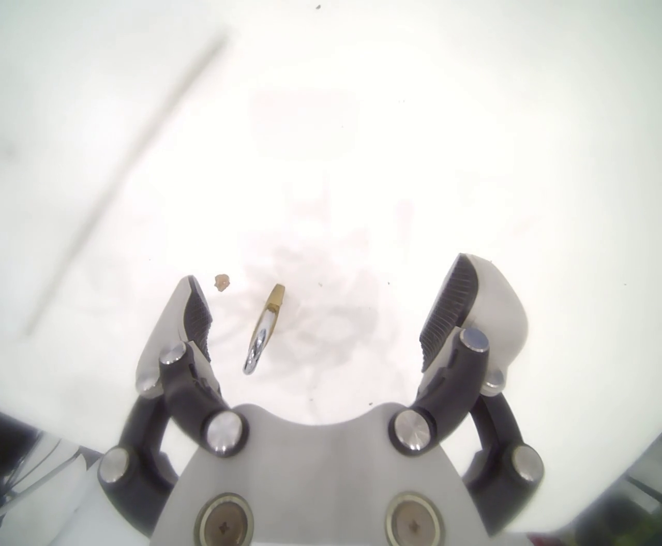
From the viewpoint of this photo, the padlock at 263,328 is 0.145 metres away.
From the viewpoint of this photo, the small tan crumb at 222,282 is 0.188 metres away.
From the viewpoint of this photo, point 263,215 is 0.174 metres away.
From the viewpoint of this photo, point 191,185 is 0.167 metres away.
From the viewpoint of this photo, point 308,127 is 0.158 metres away.
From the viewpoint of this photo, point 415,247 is 0.183 metres away.
